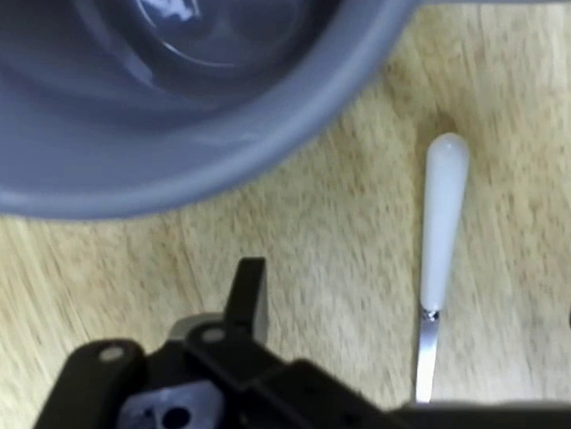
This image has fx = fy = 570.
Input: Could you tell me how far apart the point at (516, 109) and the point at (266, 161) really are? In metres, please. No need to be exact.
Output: 0.14 meters
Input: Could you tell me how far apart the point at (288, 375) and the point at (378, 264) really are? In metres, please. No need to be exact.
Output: 0.11 meters
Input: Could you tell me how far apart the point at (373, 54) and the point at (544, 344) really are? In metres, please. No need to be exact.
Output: 0.18 meters
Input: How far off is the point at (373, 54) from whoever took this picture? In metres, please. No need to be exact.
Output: 0.06 meters
